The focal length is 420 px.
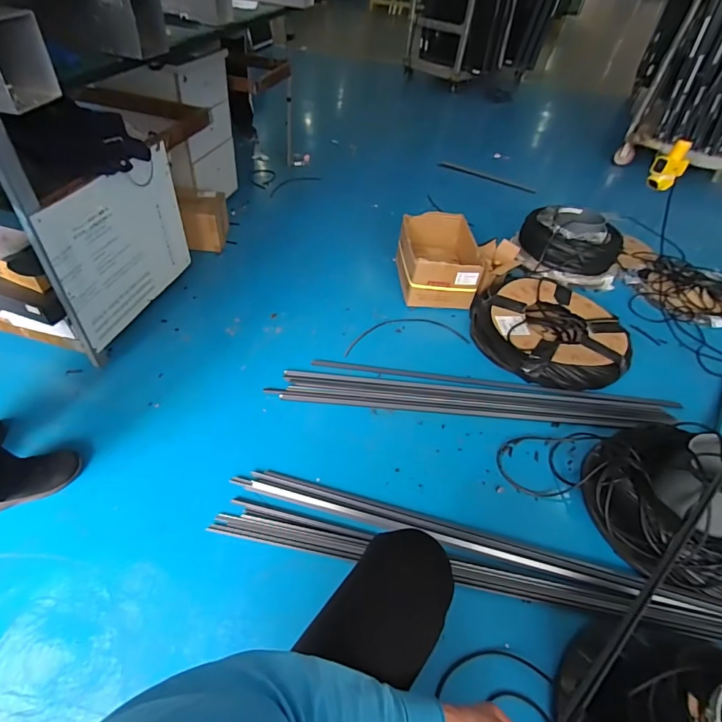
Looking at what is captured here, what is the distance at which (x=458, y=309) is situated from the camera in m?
1.650

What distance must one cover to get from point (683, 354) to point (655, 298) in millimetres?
298

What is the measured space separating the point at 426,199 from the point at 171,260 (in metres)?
1.388

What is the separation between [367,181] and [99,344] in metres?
1.742

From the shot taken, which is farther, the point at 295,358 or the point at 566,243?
the point at 566,243

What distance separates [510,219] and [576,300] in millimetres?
685

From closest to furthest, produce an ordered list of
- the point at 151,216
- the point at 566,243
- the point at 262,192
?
the point at 151,216 < the point at 566,243 < the point at 262,192

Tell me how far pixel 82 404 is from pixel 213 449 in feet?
1.349

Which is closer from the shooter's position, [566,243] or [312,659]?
[312,659]

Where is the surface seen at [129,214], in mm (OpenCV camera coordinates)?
(-696, -435, 1254)

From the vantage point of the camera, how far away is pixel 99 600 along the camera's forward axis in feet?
2.672

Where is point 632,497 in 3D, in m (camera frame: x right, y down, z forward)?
(0.665, 0.339, 1.055)

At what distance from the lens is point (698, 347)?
1.608 meters

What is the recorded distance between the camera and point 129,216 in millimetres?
1252

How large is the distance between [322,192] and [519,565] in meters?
2.028

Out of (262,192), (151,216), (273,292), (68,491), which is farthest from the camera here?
(262,192)

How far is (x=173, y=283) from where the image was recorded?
159.5 cm

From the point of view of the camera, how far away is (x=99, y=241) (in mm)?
1163

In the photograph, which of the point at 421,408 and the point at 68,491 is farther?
the point at 421,408

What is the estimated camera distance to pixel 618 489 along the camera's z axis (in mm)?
1070

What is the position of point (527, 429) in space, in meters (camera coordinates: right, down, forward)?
(0.497, 0.212, 1.287)

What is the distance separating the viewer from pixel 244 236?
1.924 m

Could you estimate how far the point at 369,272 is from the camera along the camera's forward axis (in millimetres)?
1815
